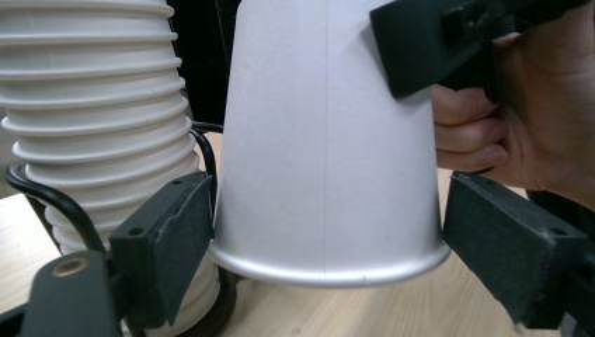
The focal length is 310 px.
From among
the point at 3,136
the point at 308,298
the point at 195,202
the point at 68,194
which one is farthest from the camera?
the point at 3,136

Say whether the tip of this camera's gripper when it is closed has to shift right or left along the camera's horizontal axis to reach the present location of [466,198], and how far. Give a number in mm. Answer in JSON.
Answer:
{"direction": "right", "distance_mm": 39}

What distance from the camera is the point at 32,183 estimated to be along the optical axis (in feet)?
0.44

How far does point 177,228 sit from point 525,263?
80 mm

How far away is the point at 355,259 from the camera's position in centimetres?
8.9

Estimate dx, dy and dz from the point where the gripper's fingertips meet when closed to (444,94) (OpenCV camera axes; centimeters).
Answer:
(6.7, -4.6, 4.5)

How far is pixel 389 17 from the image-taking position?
0.236 feet

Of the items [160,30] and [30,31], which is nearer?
[30,31]

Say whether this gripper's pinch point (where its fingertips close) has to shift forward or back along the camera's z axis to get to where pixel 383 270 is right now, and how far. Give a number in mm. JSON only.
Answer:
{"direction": "back", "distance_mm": 21}

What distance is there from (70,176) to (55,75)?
46mm

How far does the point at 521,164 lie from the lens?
170mm

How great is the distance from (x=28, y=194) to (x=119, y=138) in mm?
44

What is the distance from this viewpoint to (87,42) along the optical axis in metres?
0.12

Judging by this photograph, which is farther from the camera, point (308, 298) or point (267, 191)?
point (308, 298)

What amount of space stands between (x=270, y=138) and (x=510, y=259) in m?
0.06

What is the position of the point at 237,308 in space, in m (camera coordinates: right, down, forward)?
(-0.046, 0.106, 0.231)

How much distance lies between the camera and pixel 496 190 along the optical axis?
0.08 m

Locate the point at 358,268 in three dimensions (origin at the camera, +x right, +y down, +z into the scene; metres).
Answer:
(0.018, 0.030, 0.091)

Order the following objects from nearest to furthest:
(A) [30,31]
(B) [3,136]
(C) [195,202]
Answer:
(C) [195,202] → (A) [30,31] → (B) [3,136]

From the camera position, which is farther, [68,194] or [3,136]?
[3,136]

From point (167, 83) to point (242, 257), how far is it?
0.11 metres

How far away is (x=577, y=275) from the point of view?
0.06 metres

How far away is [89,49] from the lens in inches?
5.01

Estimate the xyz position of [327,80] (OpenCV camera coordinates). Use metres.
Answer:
(0.009, -0.025, 0.087)

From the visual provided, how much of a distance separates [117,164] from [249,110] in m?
0.10

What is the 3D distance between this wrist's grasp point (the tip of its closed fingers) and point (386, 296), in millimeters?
168

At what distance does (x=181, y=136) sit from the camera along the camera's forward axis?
0.567 feet
